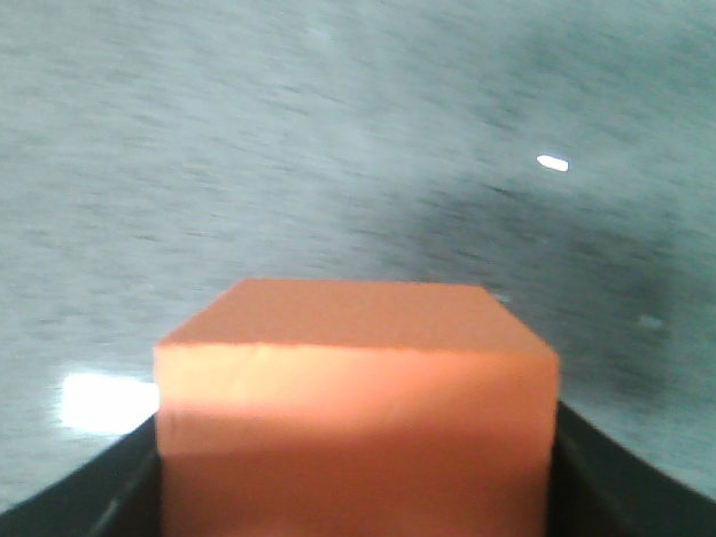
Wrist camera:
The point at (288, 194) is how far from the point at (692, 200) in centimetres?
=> 15.0 cm
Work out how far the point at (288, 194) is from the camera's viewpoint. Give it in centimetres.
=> 21.9 cm
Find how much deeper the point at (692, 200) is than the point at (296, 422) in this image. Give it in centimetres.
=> 13.0 cm
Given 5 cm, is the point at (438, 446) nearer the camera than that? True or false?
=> false
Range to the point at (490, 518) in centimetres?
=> 6.5 cm
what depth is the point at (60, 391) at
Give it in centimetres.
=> 22.4 cm
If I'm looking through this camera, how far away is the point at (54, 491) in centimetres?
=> 7.1 cm
